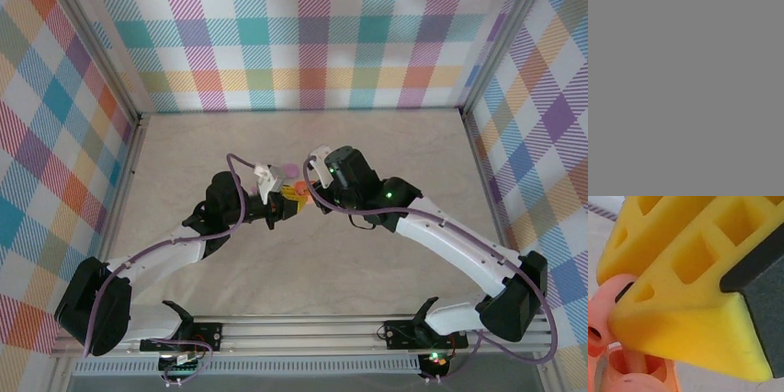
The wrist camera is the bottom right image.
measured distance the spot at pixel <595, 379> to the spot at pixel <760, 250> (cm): 4.5
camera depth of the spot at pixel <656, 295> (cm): 8.8
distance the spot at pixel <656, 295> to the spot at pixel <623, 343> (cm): 2.2
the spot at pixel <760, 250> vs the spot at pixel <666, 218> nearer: spot at pixel <760, 250>
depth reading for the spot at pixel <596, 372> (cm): 9.0
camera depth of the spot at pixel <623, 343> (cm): 10.2
